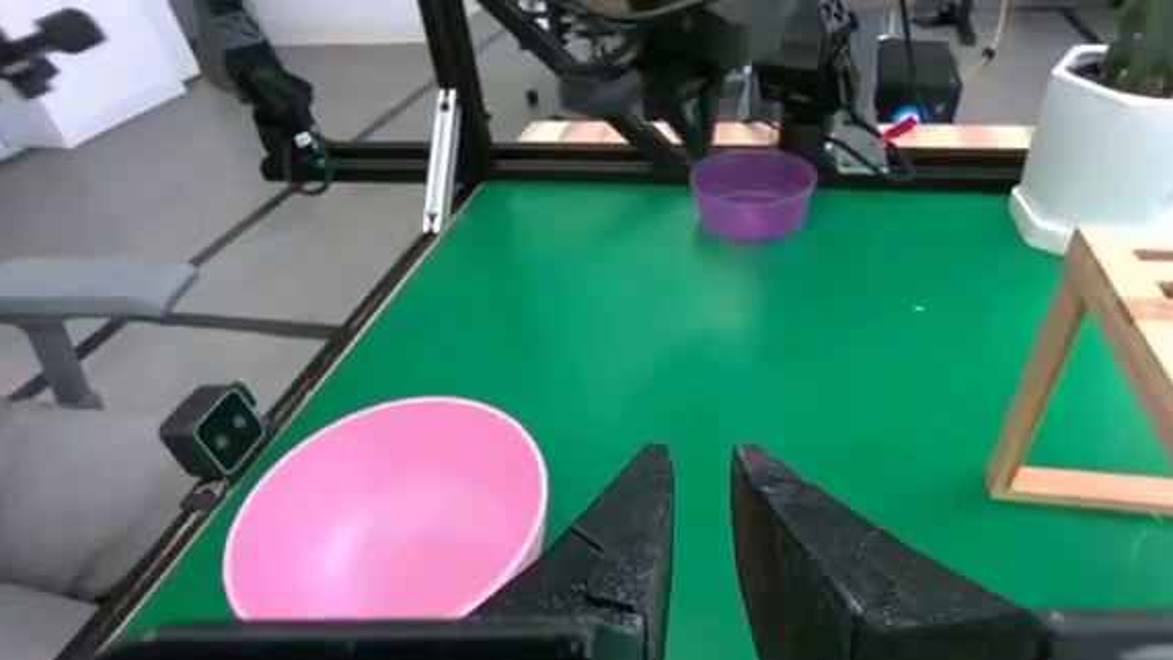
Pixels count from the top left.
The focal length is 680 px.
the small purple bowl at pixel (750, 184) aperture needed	106 mm
